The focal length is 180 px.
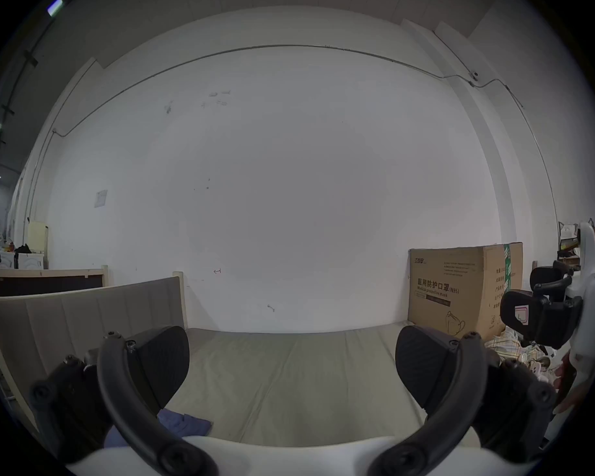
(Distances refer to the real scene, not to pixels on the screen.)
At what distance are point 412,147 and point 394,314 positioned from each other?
1251mm

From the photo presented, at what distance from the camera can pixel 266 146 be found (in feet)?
3.716

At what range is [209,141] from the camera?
3.713 feet

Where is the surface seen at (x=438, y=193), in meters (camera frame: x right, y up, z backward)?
(1.092, 0.343, -1.125)

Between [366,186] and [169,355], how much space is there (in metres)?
1.239

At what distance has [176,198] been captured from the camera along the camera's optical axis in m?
1.090

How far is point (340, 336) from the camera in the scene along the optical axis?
94.9 centimetres

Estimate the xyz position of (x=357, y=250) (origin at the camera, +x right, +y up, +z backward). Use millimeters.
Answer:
(369, -77, -1085)

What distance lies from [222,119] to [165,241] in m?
1.001

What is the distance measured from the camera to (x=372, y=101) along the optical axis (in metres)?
1.181

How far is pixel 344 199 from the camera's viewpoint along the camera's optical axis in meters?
1.110

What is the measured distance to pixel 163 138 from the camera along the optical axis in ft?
3.715

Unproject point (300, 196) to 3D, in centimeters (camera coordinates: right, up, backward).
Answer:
(1.7, 25.3, -110.5)

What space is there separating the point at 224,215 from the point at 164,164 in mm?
716

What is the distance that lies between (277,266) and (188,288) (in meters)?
0.616

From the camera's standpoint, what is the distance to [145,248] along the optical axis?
1053 millimetres

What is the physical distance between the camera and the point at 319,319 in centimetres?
104.3

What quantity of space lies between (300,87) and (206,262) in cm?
152.7
